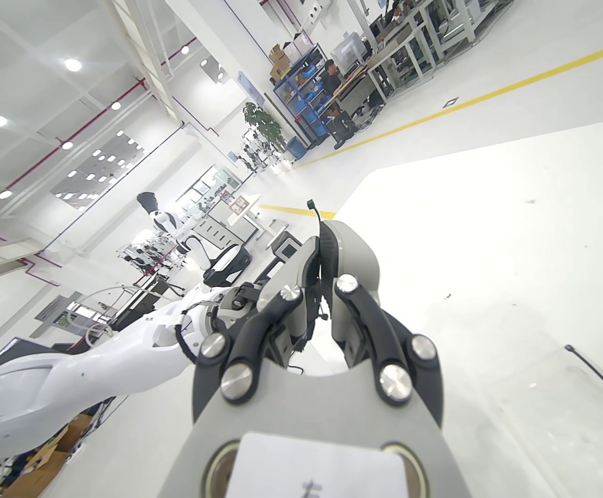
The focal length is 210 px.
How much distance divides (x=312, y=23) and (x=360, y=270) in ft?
20.263

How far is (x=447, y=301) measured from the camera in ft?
1.068

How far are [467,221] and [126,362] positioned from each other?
0.590m

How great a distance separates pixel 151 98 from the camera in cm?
599.6

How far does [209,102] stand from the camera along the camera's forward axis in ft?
19.662

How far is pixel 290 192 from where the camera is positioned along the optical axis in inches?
161.26

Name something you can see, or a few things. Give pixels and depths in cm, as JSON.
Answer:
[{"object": "potted plant", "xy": [262, 121], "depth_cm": 509.0}]

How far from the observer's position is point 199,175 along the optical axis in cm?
613.1

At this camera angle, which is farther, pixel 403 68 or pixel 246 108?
pixel 246 108

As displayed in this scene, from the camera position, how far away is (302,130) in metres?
4.870

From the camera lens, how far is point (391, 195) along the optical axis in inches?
24.32

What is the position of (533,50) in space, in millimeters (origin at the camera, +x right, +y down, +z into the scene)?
(1874, -1595, 1821)

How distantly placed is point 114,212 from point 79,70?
122.18 inches

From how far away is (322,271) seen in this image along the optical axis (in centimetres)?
11.9

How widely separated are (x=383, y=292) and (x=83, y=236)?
7.583m

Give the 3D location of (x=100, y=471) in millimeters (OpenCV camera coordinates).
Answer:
(-2119, 2303, 1975)

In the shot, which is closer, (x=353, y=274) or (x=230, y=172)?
(x=353, y=274)

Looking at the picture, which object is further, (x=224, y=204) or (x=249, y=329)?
(x=224, y=204)
